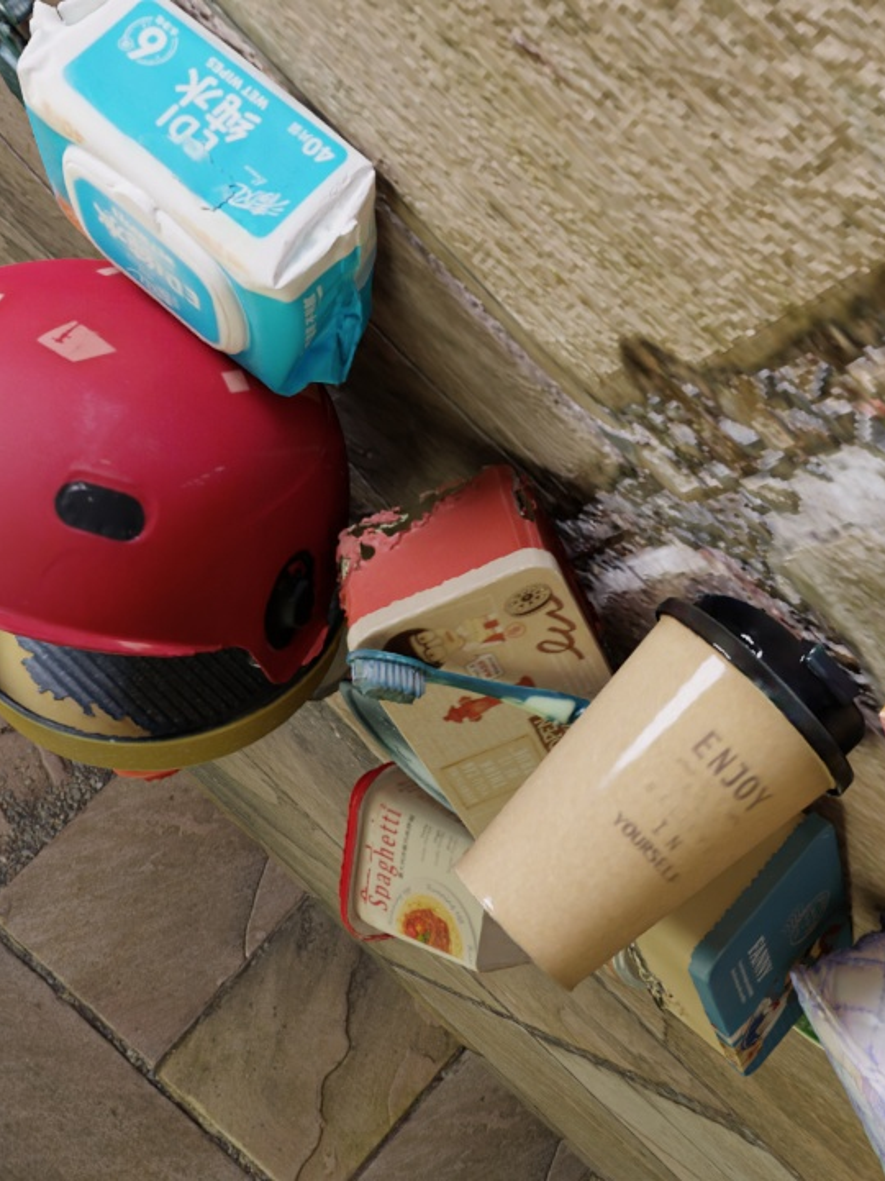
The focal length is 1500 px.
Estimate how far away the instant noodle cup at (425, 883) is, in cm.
91.6
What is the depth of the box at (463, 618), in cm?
61.8
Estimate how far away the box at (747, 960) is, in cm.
66.3
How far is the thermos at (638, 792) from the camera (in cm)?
53.7
